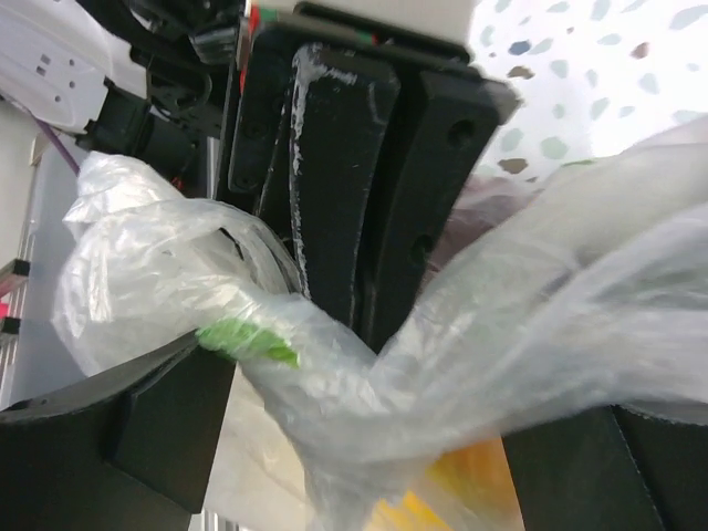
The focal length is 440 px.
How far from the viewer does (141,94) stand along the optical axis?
0.231 meters

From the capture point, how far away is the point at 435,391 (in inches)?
3.95

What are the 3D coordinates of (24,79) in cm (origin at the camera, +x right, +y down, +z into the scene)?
(-28.1, -16.1, 35.8)

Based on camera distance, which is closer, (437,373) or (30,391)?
(437,373)

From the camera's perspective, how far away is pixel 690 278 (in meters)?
0.089

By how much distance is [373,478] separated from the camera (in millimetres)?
117

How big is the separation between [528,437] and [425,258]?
0.053 metres

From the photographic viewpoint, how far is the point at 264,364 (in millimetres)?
113

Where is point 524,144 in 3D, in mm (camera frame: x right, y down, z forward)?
(113, -89, 302)

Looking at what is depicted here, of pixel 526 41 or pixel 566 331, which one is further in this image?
pixel 526 41

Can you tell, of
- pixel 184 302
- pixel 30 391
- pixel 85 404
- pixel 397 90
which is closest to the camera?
pixel 85 404

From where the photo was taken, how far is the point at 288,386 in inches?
4.36

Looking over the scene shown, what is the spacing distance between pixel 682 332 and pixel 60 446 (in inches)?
4.30

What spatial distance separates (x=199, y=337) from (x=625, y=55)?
31.0 cm

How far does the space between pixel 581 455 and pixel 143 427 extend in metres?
0.085

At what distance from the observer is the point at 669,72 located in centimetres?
26.0

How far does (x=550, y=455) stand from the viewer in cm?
9.5
